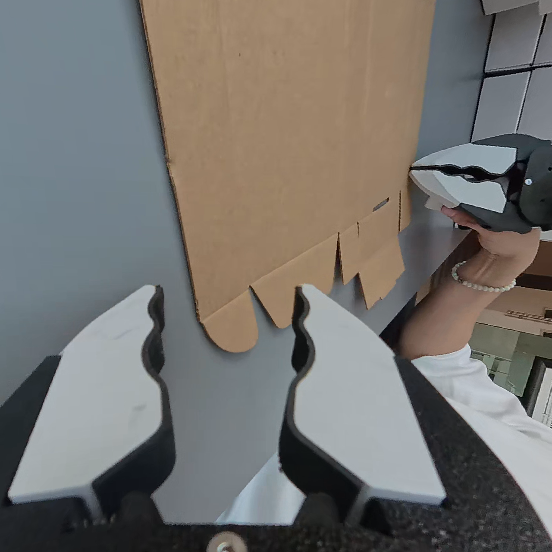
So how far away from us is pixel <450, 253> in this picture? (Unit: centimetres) 69.1 cm
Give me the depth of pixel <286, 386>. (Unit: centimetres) 25.3 cm
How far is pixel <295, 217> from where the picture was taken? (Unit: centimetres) 22.2 cm
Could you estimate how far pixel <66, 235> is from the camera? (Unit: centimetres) 10.6 cm
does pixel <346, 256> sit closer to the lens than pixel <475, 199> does Yes
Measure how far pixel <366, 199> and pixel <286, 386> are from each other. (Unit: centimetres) 16.6 cm
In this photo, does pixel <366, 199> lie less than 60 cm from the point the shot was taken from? Yes
